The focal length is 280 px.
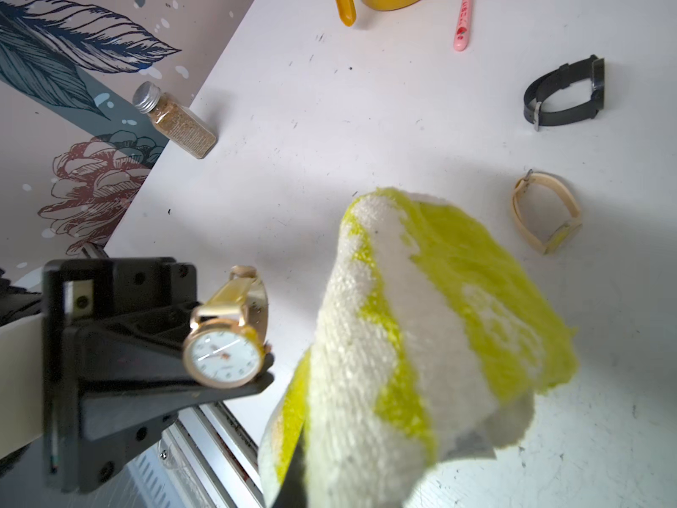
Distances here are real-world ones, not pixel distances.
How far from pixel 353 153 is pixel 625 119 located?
0.865 feet

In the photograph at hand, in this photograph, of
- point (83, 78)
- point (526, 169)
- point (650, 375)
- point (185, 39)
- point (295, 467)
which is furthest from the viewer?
point (185, 39)

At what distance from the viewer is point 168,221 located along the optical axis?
0.488 m

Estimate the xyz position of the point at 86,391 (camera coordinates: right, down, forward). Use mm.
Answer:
(-110, 56, 124)

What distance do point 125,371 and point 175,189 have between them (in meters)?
0.458

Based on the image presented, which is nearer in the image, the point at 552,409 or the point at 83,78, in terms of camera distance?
the point at 552,409

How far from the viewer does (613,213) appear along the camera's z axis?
24.3 centimetres

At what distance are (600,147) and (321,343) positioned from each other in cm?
32.8

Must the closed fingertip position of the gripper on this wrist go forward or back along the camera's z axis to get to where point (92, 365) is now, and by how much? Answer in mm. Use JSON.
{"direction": "forward", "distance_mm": 27}

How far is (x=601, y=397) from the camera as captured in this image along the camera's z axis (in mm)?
216

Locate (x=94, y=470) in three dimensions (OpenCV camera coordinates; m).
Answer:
(-0.111, 0.092, 0.129)

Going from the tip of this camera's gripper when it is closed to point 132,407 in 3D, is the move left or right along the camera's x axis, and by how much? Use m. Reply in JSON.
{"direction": "left", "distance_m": 0.090}

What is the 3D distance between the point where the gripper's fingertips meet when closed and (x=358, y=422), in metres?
0.047

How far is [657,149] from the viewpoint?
0.243 m

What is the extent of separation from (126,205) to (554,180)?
29.09 inches

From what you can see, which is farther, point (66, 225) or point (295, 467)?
point (66, 225)

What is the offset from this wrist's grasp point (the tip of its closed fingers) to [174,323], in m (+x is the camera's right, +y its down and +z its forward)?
(-0.091, -0.014, 0.062)

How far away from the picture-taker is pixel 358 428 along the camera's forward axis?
0.173 feet

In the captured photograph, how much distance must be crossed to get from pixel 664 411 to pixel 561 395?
0.058 meters

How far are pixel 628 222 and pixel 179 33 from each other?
2.456 feet

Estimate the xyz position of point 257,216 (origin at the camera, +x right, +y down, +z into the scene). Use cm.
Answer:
(-11.5, -5.0, 40.6)

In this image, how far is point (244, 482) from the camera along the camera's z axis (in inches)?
12.18

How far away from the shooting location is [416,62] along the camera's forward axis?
0.368 meters

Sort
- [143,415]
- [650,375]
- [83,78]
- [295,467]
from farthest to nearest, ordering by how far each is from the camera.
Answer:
1. [83,78]
2. [650,375]
3. [143,415]
4. [295,467]

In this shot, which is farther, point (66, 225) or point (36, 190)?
point (66, 225)

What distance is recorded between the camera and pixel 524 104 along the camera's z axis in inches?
11.09

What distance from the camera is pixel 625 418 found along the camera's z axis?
0.684 feet
